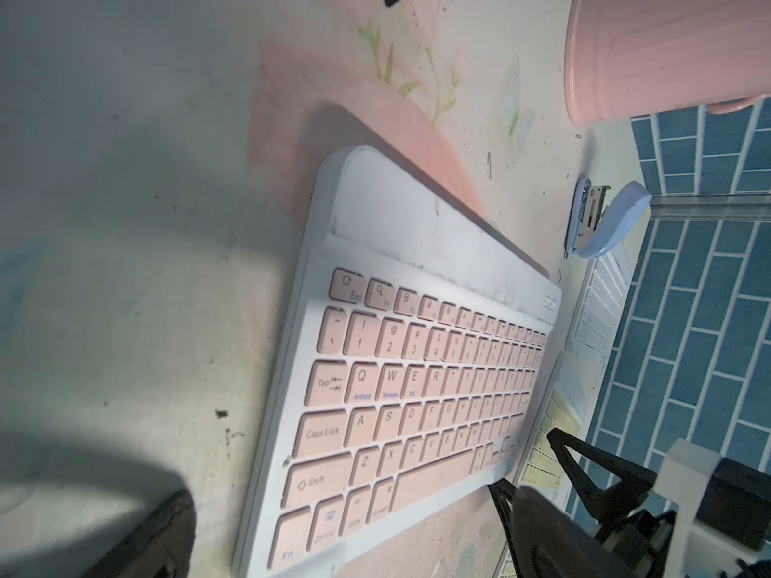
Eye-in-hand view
gripper lateral delta to the white keyboard at pixel <423, 314>: 1.2 in to the right.
the white keyboard at pixel <423, 314> forward separation from fingertips along the gripper's pointing direction: 2.4 in.
